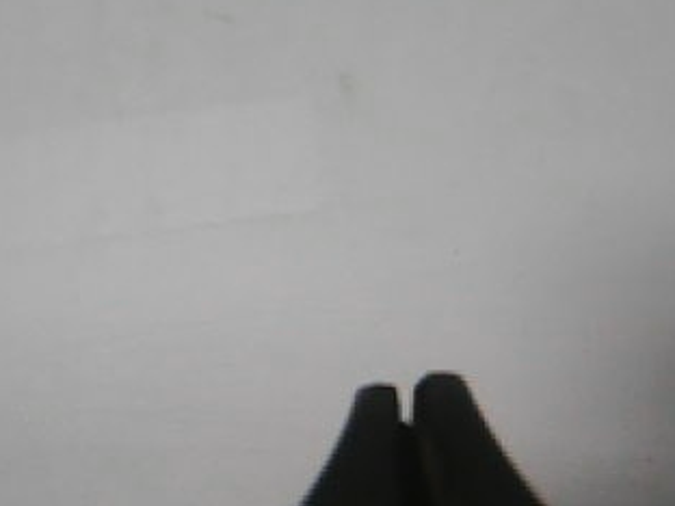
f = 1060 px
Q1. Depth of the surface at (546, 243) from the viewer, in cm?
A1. Relative to the camera, the surface at (546, 243) sits at a depth of 26.3 cm.

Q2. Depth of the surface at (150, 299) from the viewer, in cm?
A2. Relative to the camera, the surface at (150, 299) sits at a depth of 28.2 cm.

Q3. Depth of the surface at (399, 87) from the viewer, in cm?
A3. Relative to the camera, the surface at (399, 87) sits at a depth of 27.1 cm.

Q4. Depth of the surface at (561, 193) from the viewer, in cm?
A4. Relative to the camera, the surface at (561, 193) sits at a depth of 26.3 cm.

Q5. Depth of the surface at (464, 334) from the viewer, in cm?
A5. Relative to the camera, the surface at (464, 334) sits at a depth of 26.7 cm.

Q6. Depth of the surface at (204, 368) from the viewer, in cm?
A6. Relative to the camera, the surface at (204, 368) sits at a depth of 27.9 cm.

